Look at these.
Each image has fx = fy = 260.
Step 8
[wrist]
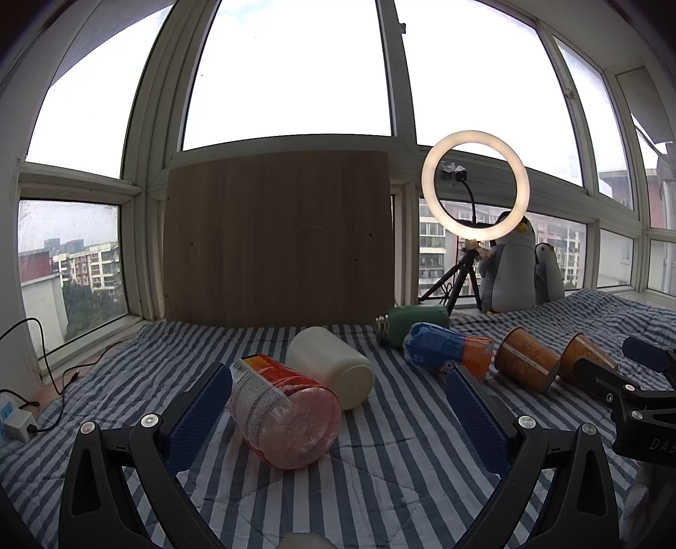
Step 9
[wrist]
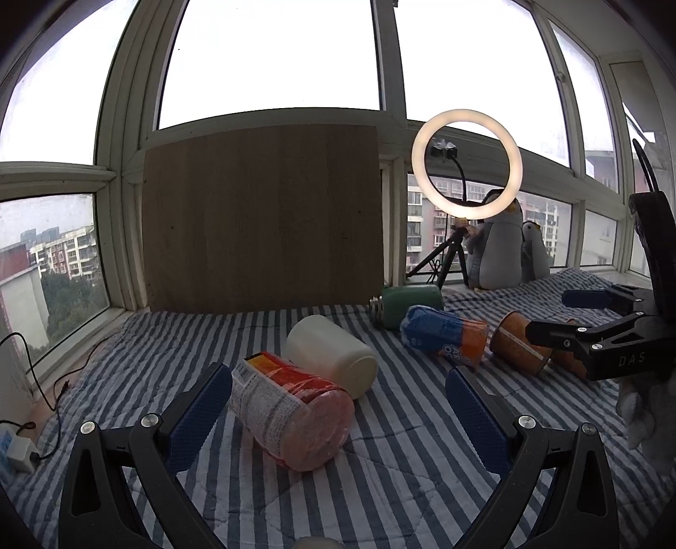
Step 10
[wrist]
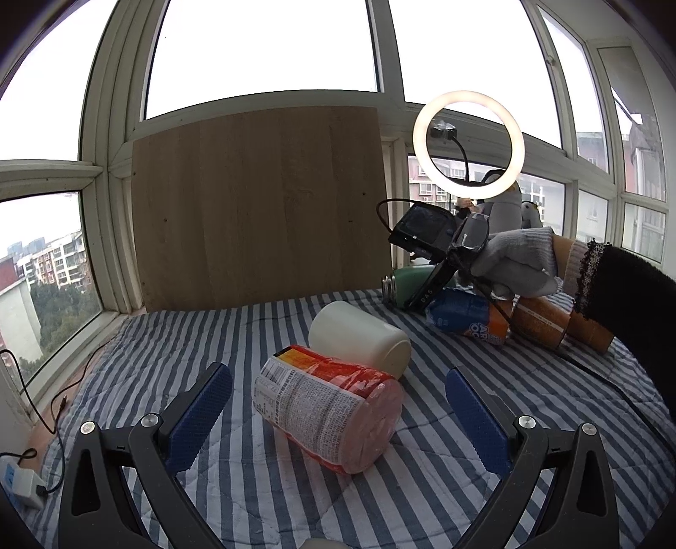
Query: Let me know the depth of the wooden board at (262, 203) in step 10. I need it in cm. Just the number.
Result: 47.2
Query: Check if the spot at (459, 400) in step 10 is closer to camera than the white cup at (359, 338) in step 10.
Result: yes
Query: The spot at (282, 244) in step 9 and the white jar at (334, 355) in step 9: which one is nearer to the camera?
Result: white jar at (334, 355) in step 9
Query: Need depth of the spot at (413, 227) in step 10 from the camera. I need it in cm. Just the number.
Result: 32.8
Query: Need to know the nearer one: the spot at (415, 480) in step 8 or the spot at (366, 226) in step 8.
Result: spot at (415, 480) in step 8
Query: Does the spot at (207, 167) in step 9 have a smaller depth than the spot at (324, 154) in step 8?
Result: yes
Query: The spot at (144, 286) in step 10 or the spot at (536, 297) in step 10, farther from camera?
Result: spot at (144, 286) in step 10
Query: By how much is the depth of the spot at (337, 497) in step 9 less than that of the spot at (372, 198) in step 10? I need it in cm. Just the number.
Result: 35.5
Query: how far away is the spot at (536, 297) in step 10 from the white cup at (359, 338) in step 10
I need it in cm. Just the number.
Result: 27.0
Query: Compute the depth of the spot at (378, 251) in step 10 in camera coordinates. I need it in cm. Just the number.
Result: 54.1
